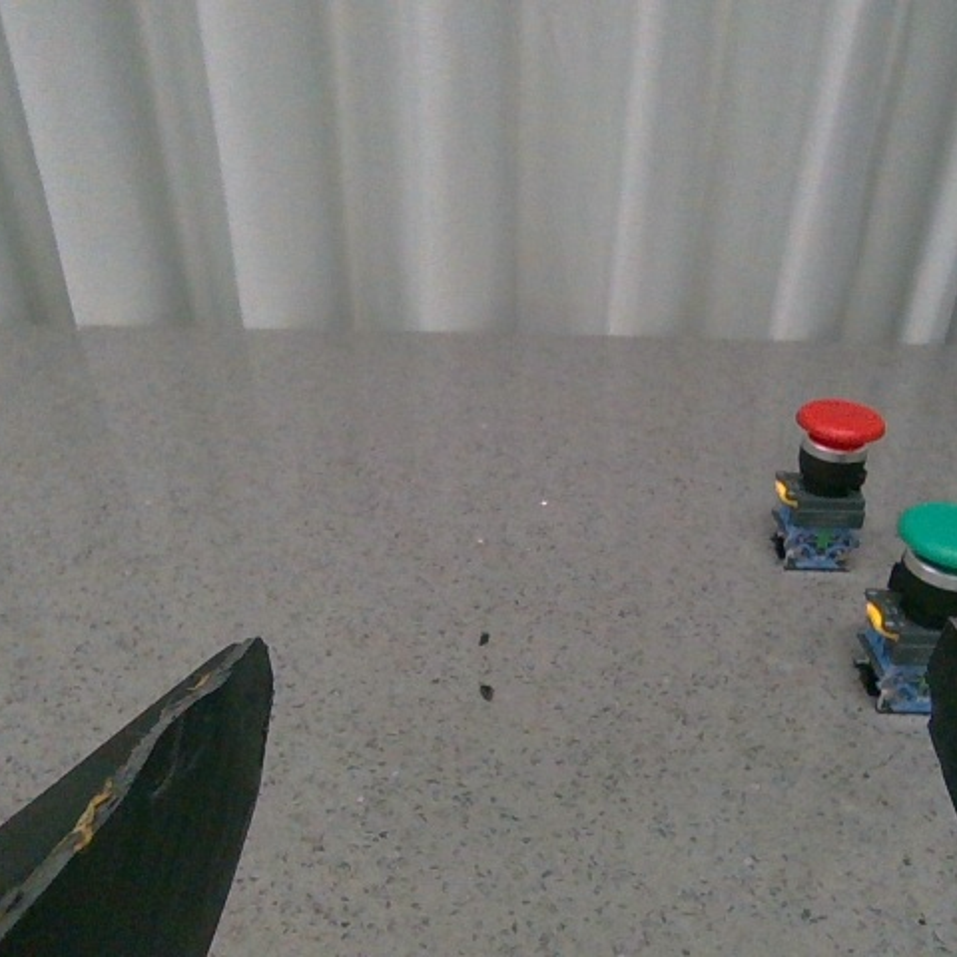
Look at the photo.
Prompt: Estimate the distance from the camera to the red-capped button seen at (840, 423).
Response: The image puts the red-capped button seen at (840, 423) at a depth of 35.3 cm.

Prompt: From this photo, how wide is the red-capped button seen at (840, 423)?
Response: A grasp on the red-capped button seen at (840, 423) requires a jaw opening of about 3.6 cm.

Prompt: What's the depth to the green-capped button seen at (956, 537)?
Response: Looking through the camera, the green-capped button seen at (956, 537) is about 27.3 cm away.

